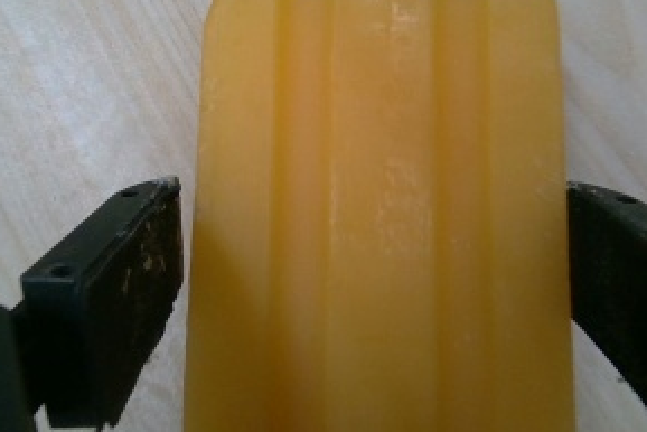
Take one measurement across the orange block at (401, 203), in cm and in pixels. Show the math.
Real size ≈ 5.9 cm
Edges: (195, 203), (565, 203)
Size in pixels = 565 − 195 = 370 px
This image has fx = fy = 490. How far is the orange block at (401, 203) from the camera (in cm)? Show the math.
Distance from the camera = focal length × real size / size in pixels = 490 × 5.9 / 370 = 7.8 cm
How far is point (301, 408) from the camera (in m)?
0.07
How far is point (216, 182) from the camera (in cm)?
7.9
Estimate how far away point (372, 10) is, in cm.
8.1
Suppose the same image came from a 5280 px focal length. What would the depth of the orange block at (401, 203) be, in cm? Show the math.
Distance from the camera = focal length × real size / size in pixels = 5280 × 5.9 / 370 = 84.2 cm
